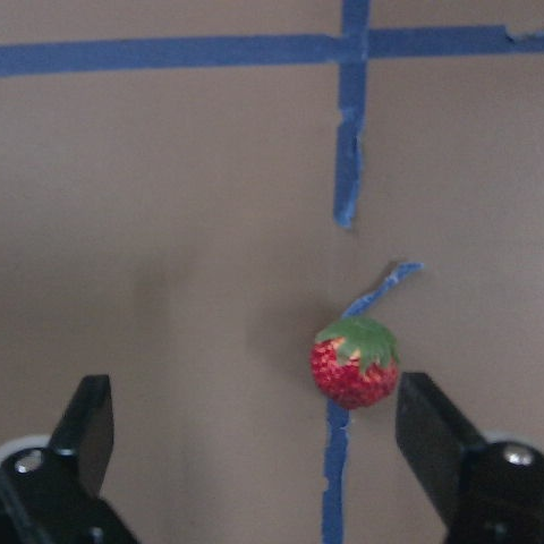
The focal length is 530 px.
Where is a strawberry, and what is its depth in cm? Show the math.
Location: (354, 351)
Opposite edges: (349, 317), (360, 406)
Apparent size = sqrt((360 - 349)^2 + (406 - 317)^2) = 90 px
True size ≈ 3.3 cm
Distance = focal length * true size / apparent size = 530 * 3.3 / 90 = 19.4 cm
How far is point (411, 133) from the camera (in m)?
0.196
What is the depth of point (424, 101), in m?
0.193
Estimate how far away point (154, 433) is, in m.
0.226
